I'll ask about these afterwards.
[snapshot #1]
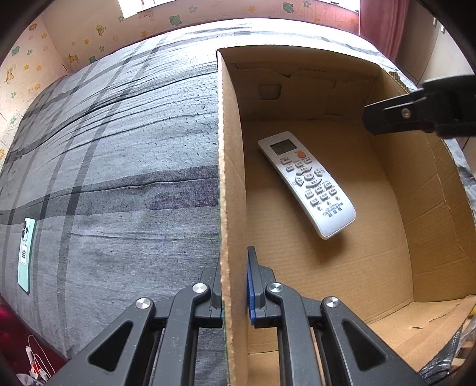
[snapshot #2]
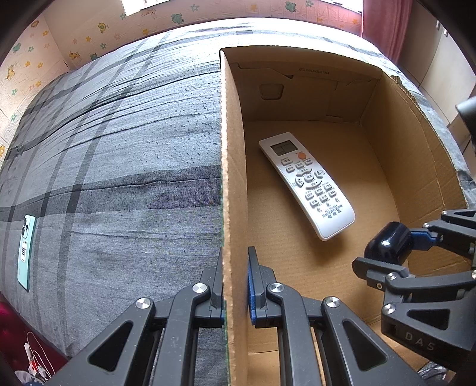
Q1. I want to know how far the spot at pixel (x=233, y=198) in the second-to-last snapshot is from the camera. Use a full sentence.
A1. Looking through the camera, the spot at pixel (x=233, y=198) in the second-to-last snapshot is about 8.7 cm away.

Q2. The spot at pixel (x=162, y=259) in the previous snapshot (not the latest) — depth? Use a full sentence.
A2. The spot at pixel (x=162, y=259) in the previous snapshot (not the latest) lies at roughly 17.5 cm from the camera.

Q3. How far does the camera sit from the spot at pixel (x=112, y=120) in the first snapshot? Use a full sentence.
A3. The image puts the spot at pixel (x=112, y=120) in the first snapshot at a depth of 29.0 cm.

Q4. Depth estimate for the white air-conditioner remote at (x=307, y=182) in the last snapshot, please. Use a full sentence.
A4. The distance from the camera to the white air-conditioner remote at (x=307, y=182) in the last snapshot comes out to 17.4 cm.

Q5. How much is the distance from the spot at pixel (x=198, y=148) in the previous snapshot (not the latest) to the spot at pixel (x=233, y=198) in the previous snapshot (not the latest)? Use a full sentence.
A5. The spot at pixel (x=198, y=148) in the previous snapshot (not the latest) and the spot at pixel (x=233, y=198) in the previous snapshot (not the latest) sit about 16.6 cm from each other.

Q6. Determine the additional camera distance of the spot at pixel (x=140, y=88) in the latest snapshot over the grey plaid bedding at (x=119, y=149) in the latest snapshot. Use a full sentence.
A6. Along the optical axis, the spot at pixel (x=140, y=88) in the latest snapshot is offset behind the grey plaid bedding at (x=119, y=149) in the latest snapshot by 7.9 cm.

